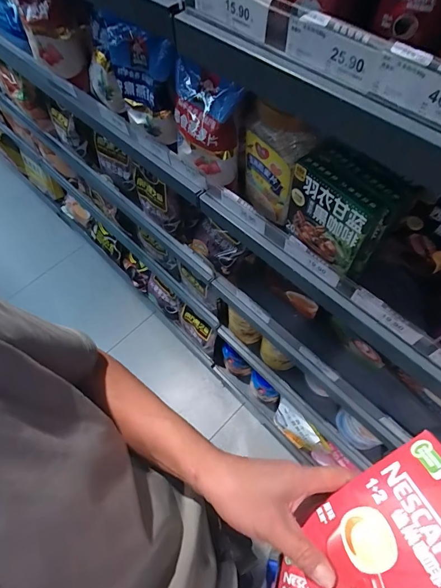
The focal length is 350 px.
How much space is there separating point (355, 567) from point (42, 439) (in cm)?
25.4

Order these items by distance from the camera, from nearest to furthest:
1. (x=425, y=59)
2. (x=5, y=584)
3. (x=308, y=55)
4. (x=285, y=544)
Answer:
(x=5, y=584) < (x=425, y=59) < (x=285, y=544) < (x=308, y=55)

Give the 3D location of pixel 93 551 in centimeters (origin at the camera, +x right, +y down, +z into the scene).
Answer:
(-8.4, 16.9, 22.8)

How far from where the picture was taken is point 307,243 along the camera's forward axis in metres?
0.505

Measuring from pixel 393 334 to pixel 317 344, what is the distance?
0.336 metres

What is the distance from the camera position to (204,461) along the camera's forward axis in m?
0.326

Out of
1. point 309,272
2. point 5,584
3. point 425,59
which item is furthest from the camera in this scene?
point 309,272

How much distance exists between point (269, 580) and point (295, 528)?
52.0 cm

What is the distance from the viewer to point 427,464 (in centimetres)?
28.2

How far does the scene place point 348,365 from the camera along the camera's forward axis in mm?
776

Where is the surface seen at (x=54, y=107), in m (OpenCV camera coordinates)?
(-0.440, -0.493, 0.918)

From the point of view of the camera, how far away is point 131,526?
267 millimetres

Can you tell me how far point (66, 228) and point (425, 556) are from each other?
1.932 metres

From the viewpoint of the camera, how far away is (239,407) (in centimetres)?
142.4

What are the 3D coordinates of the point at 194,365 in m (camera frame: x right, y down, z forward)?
(-0.113, 0.311, 1.509)

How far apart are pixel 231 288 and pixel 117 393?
499 mm

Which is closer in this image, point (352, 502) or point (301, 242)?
point (352, 502)

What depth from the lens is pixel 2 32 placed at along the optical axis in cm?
77.0

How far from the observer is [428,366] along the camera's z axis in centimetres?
47.6

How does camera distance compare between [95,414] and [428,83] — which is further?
[95,414]

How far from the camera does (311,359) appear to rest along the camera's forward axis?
760 mm

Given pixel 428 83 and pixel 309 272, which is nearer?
pixel 428 83

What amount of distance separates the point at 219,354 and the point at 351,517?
1.047 meters
